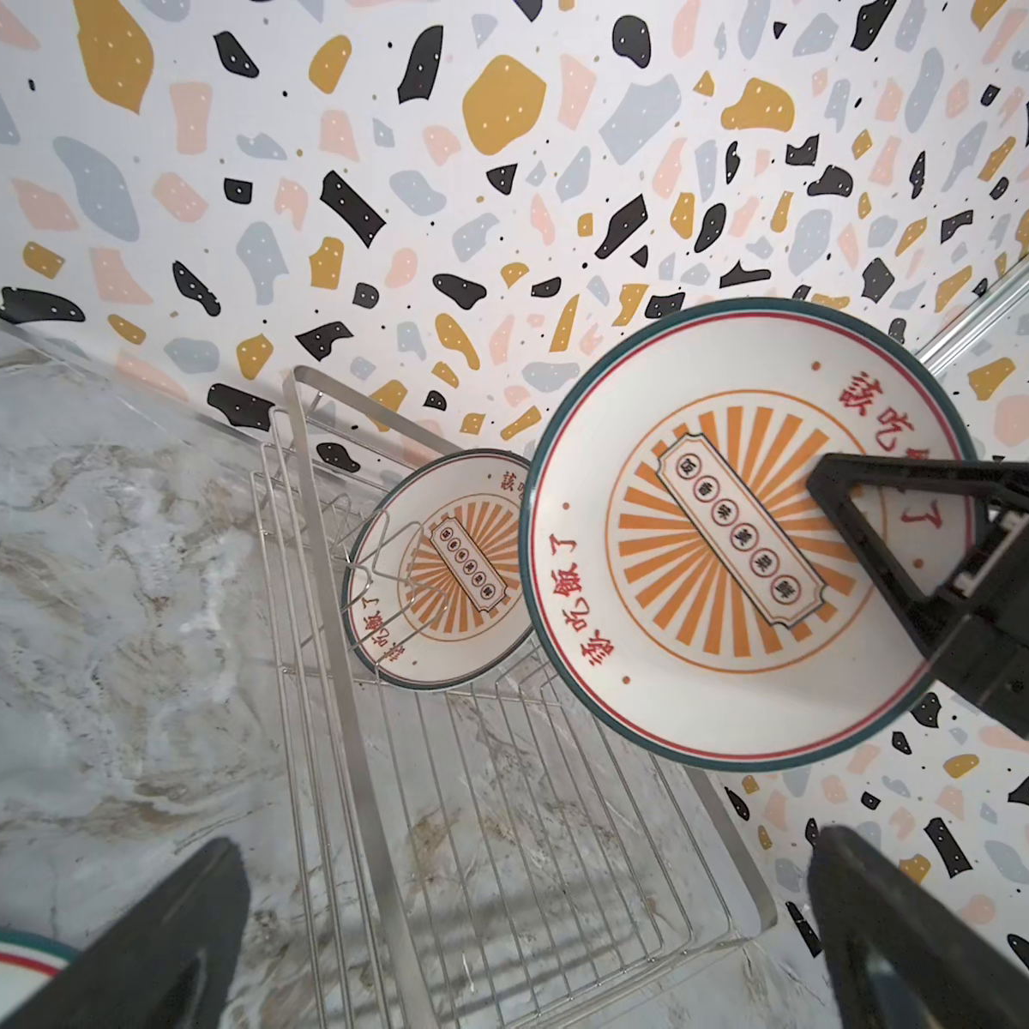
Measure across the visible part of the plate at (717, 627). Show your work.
Physical size ≈ 17.8 cm
Edge pixels: (692, 763), (782, 300)
Size in the image = √((782 − 692)² + (763 − 300)²) = 472 px
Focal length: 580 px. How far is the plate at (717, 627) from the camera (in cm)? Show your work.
Depth = focal length × physical size / size in the image = 580 × 17.8 / 472 = 21.9 cm
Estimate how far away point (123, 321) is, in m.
0.439
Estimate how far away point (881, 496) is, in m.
0.212
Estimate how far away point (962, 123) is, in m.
0.577
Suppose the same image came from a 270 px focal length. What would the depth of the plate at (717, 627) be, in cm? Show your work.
Depth = focal length × physical size / size in the image = 270 × 17.8 / 472 = 10.2 cm
